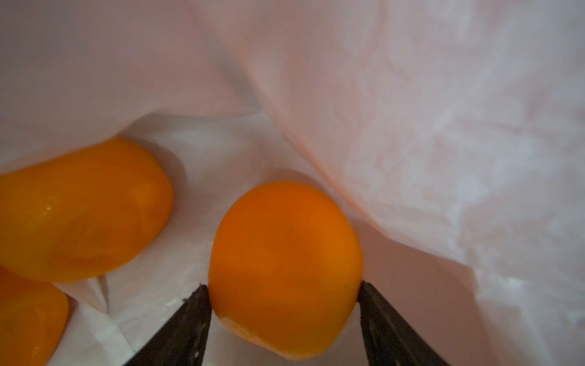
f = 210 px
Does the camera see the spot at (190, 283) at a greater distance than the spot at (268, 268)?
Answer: yes
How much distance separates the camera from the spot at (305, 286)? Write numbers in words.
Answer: eight centimetres
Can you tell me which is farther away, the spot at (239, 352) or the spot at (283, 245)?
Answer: the spot at (239, 352)
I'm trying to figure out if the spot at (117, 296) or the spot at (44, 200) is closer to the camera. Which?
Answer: the spot at (44, 200)
